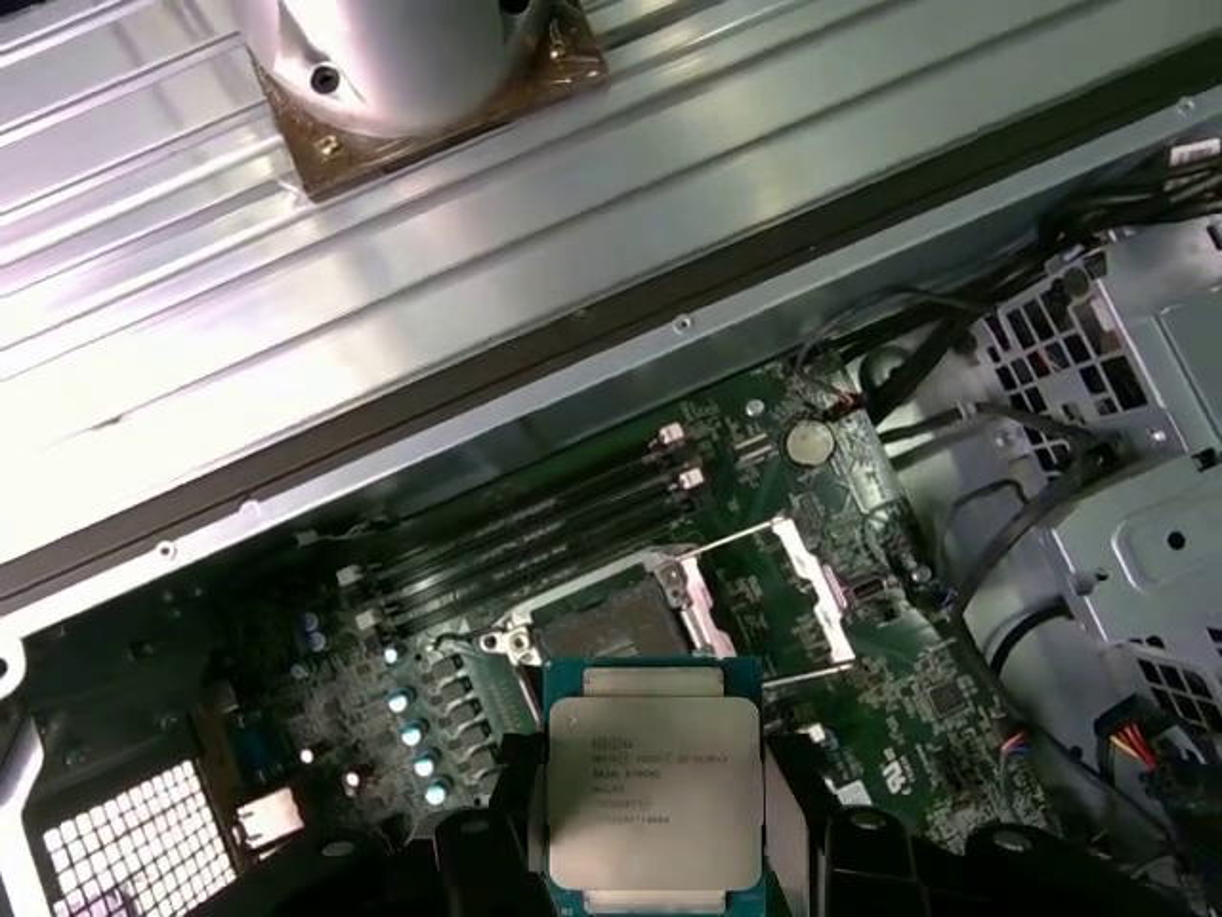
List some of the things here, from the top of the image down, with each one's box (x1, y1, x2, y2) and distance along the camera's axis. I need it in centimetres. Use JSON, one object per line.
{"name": "silver metal cylinder", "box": [233, 0, 554, 138], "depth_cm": 32.5}
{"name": "green computer motherboard", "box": [208, 361, 1050, 848], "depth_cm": 32.9}
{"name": "black cable", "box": [976, 401, 1104, 449], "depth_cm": 28.9}
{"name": "black cable", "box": [878, 409, 966, 443], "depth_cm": 34.4}
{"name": "black memory slot", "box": [393, 495, 689, 636], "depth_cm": 32.6}
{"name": "metal cpu socket", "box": [535, 577, 689, 659], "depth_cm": 32.2}
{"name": "black cable", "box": [989, 600, 1071, 676], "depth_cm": 32.5}
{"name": "metal cpu socket", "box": [546, 695, 764, 892], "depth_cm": 14.5}
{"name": "black cable", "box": [1094, 734, 1115, 783], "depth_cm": 29.8}

